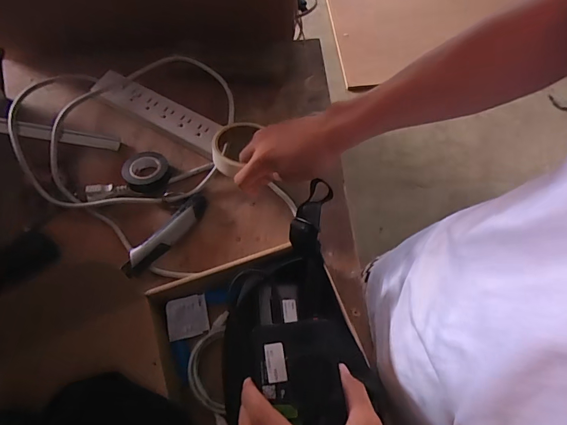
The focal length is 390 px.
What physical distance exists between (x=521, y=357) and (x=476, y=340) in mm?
47

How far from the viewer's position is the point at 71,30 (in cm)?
67.3

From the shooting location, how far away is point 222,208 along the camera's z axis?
0.557 m

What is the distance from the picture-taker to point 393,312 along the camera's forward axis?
0.432 m

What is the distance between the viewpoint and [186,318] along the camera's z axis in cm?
48.0

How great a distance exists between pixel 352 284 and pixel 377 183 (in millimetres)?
1017

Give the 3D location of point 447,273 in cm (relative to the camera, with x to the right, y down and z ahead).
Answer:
(15.0, 5.6, 35.6)

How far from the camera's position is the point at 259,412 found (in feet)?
1.020

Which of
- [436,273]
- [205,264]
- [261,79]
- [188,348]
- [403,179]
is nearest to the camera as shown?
[436,273]

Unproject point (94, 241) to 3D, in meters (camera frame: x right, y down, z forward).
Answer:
(-0.268, 0.041, 0.553)

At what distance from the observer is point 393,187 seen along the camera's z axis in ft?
4.881

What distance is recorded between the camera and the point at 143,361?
415 mm

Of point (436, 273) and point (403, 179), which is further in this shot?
point (403, 179)

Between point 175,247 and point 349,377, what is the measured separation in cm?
29.8

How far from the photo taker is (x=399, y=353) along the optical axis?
41.0 cm

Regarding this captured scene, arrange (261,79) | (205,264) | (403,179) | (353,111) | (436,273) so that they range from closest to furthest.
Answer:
(436,273) < (353,111) < (205,264) < (261,79) < (403,179)

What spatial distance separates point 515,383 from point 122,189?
20.21 inches

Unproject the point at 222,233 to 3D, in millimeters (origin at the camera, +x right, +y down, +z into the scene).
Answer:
(-86, 29, 547)

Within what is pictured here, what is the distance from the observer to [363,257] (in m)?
1.367

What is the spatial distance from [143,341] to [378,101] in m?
0.360

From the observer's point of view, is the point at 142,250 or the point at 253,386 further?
the point at 142,250

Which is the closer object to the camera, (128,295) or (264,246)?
(128,295)

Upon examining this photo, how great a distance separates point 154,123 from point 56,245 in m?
0.224
